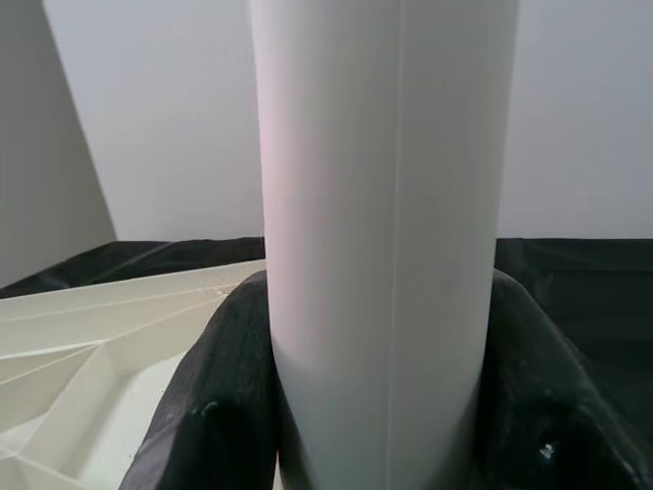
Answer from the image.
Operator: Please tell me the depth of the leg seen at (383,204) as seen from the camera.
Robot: 5.5 centimetres.
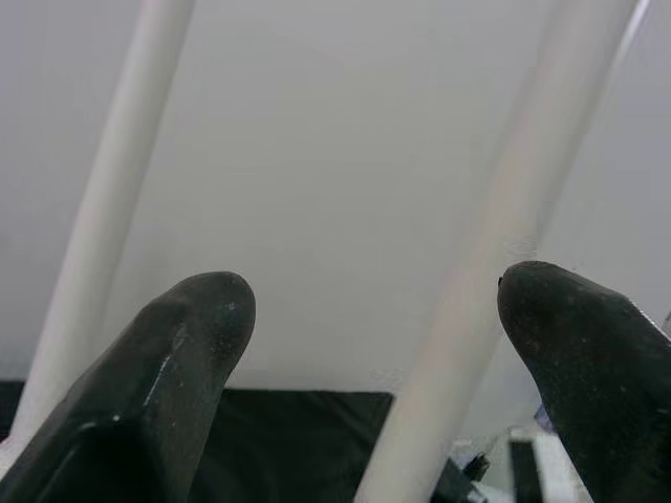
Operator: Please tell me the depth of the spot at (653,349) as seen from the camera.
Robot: 6.1 centimetres.
